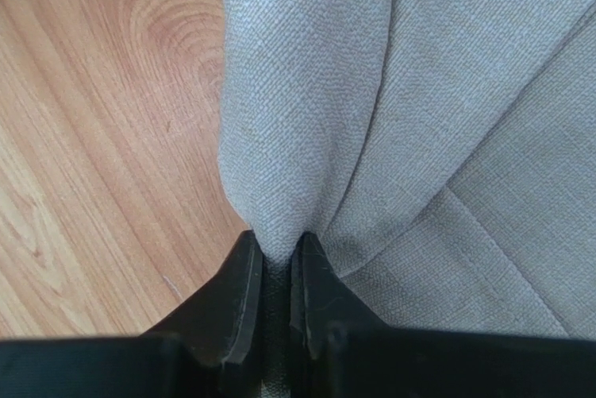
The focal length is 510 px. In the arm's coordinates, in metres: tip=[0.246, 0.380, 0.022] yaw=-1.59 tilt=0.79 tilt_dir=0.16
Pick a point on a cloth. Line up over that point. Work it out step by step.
Cloth: at (505, 91)
Spot straight below the gripper: (279, 240)
Offset right in the image: about 0.062 m
Offset up in the image: about 0.043 m
Image right, in the arm's axes = (cos(yaw), sin(yaw)) = (cos(-1.59), sin(-1.59)) = (-0.019, -1.000)
Image up, in the arm's axes = (-sin(yaw), cos(yaw)) = (1.000, -0.019)
Move = offset right * image right + offset up * image up = 0.062 * (-0.019, -1.000) + 0.043 * (1.000, -0.019) = (0.042, -0.063) m
Target = tip + move = (0.246, 0.380) + (0.042, -0.063) = (0.288, 0.317) m
Distance to move = sqrt(0.042^2 + (-0.063)^2) = 0.076 m
Lined up already (within 0.02 m)? 0.076 >= 0.02, so no
